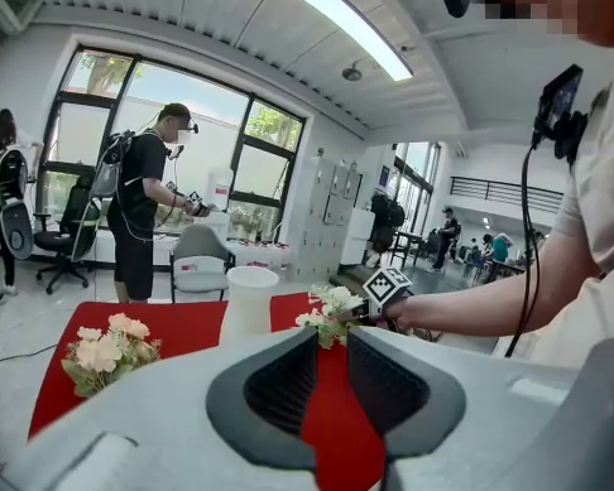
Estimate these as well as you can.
Q1. What's the camera's distance to the empty white vase (feet)? Leave out the unit. If something is missing from the image, reply "absent".
A1. 0.9

